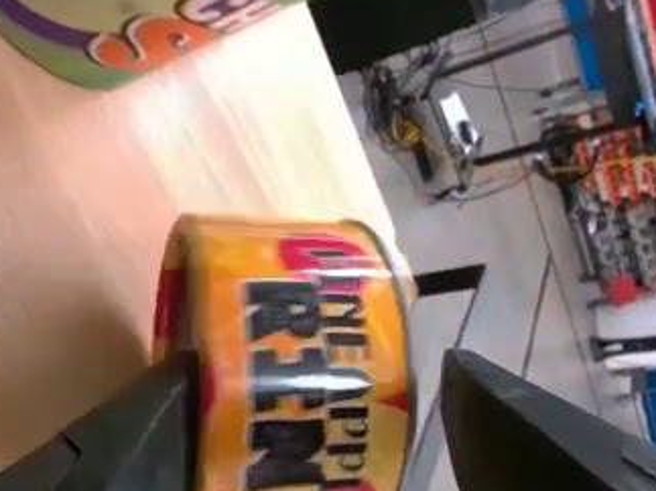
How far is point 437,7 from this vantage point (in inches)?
92.00

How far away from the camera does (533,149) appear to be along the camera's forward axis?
3.232 m

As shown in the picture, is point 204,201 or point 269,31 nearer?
point 204,201

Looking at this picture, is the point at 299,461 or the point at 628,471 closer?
the point at 628,471

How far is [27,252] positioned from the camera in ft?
0.444

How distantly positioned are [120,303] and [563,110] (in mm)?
4630

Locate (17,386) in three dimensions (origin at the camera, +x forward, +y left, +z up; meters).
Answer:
(0.127, 0.063, -0.028)

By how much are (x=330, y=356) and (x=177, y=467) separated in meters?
0.029

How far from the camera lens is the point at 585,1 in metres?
2.865

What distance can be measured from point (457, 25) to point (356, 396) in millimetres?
2416

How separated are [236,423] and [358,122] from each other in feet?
8.497

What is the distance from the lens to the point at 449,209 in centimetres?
327.6

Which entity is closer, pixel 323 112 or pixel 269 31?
pixel 269 31

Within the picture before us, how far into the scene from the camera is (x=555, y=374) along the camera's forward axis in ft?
14.030

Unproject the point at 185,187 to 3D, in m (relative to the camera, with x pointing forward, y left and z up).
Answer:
(0.180, 0.039, 0.016)

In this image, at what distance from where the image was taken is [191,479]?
0.096 metres

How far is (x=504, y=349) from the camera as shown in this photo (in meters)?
3.526

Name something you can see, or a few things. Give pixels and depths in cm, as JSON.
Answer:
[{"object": "orange-and-yellow can", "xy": [289, 390], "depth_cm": 9.9}]
